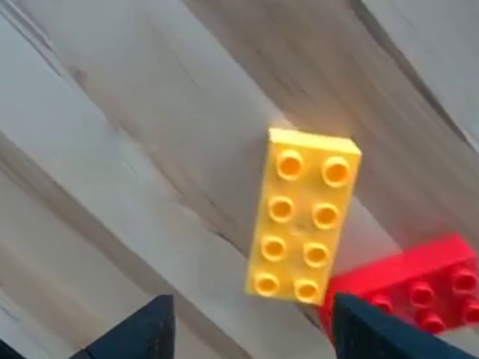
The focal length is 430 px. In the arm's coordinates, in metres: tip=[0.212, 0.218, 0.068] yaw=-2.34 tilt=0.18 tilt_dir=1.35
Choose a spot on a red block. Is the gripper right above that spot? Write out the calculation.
Red block: at (417, 289)
Spot straight below the gripper: (269, 216)
Gap right in the image ~ 0.060 m
Gap up in the image ~ -0.028 m
Image right, in the arm's axes = (cos(yaw), sin(yaw)) = (cos(-2.34), sin(-2.34)) = (-0.696, -0.718)
Image up, in the arm's axes = (-sin(yaw), cos(yaw)) = (0.718, -0.696)
Move = gap right * image right + gap up * image up = 0.060 * (-0.696, -0.718) + (-0.028) * (0.718, -0.696) = (-0.062, -0.024) m
Target = tip + move = (0.212, 0.218) + (-0.062, -0.024) = (0.150, 0.194) m
Length of the move = sqrt((-0.062)**2 + (-0.024)**2) = 0.066 m
Lined up (within 0.02 m)? 0.066 >= 0.02, so no
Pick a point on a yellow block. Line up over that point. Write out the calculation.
Yellow block: at (305, 216)
Spot straight below the gripper: (269, 216)
Gap right in the image ~ 0.014 m
Gap up in the image ~ 0.001 m
Image right, in the arm's axes = (cos(yaw), sin(yaw)) = (cos(-2.34), sin(-2.34)) = (-0.696, -0.718)
Image up, in the arm's axes = (-sin(yaw), cos(yaw)) = (0.718, -0.696)
Move = gap right * image right + gap up * image up = 0.014 * (-0.696, -0.718) + 0.001 * (0.718, -0.696) = (-0.009, -0.011) m
Target = tip + move = (0.212, 0.218) + (-0.009, -0.011) = (0.203, 0.207) m
Length of the move = sqrt((-0.009)**2 + (-0.011)**2) = 0.014 m
Lined up before moving (within 0.02 m)? 0.014 < 0.02, so yes
